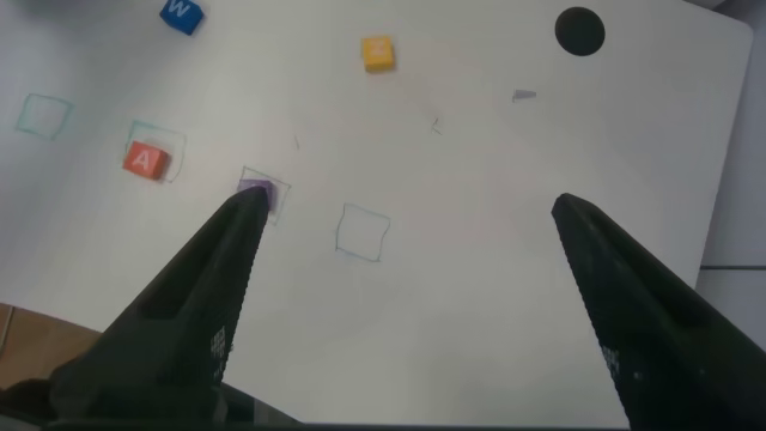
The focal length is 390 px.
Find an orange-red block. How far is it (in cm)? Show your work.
Pixel: (145, 162)
Endpoints: (128, 154), (162, 167)
Apparent size = √((162 - 128)² + (167 - 154)²) = 36 px
Physical size ≈ 3.4 cm
Distance = focal length × physical size / apparent size = 390 × 3.4 / 36 = 36.8 cm
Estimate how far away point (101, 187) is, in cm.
38.9
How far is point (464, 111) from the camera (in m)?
0.422
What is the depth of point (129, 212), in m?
0.389
